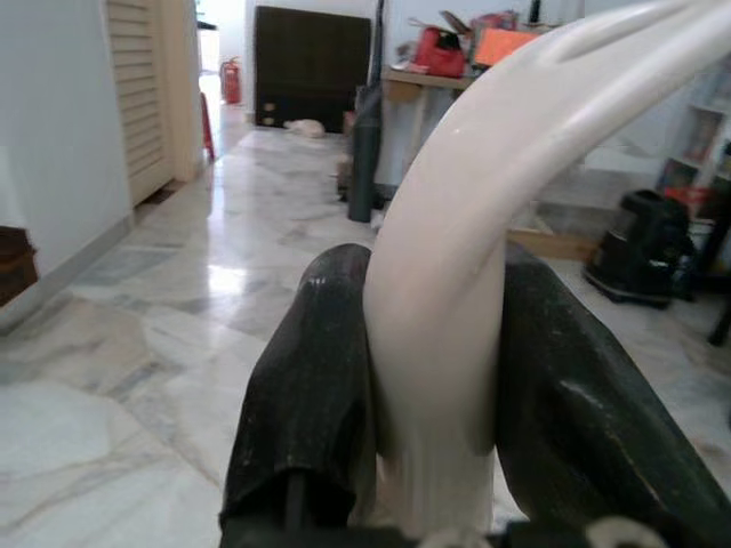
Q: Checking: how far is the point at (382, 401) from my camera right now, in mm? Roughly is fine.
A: 68 mm.
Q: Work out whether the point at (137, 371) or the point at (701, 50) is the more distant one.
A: The point at (137, 371).
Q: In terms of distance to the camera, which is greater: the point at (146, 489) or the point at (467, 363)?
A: The point at (146, 489).
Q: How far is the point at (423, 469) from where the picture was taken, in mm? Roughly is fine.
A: 72 mm.
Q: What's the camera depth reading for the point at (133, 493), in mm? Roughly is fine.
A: 896 mm.
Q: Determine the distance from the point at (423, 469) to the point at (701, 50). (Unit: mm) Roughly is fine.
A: 86 mm.
